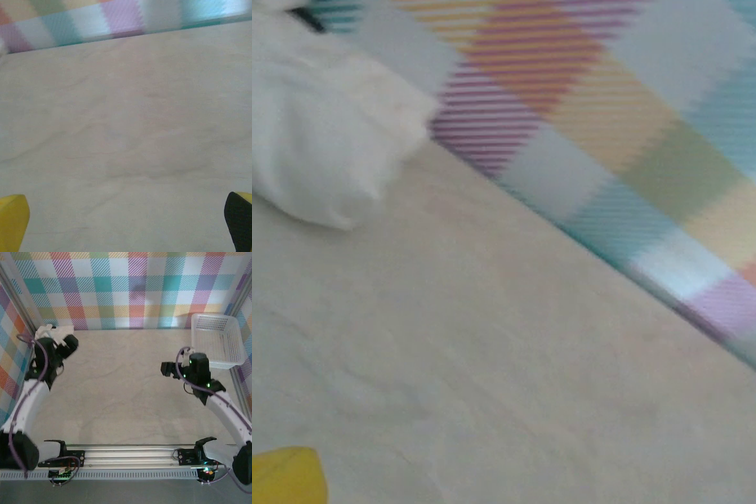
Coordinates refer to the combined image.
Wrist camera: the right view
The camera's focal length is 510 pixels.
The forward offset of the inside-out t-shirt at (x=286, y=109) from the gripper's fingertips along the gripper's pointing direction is 30.7cm.
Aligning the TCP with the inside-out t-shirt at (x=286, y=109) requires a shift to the left.
